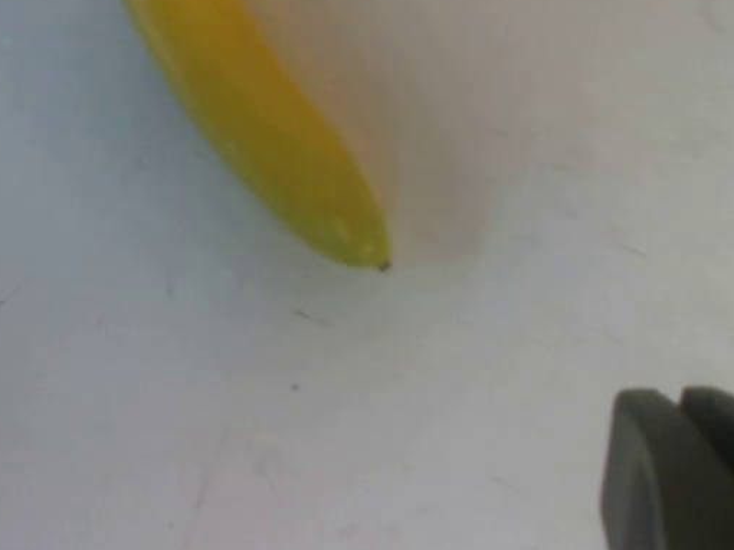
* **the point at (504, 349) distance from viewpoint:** 0.277 m.
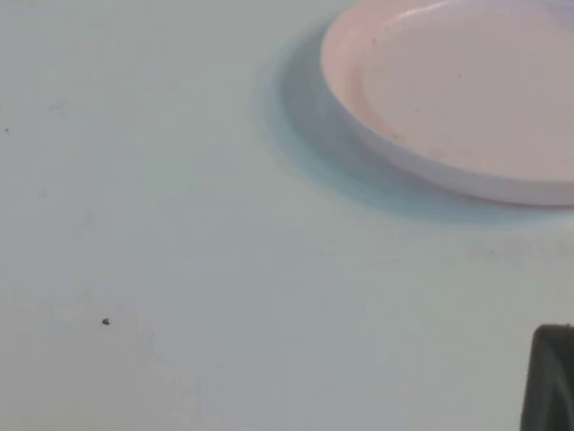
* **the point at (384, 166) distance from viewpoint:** 0.338 m.
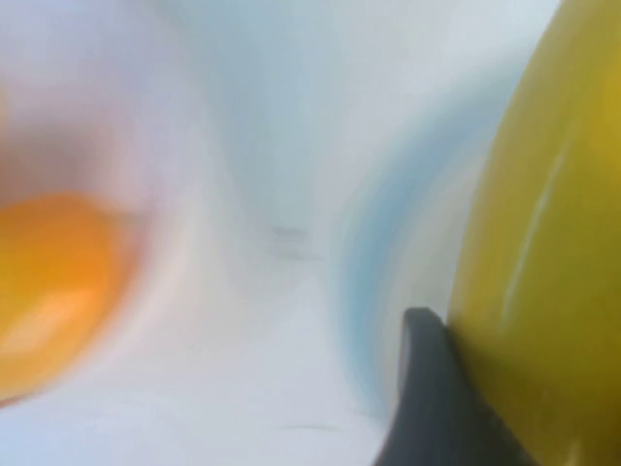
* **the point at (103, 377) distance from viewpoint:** 0.256 m.
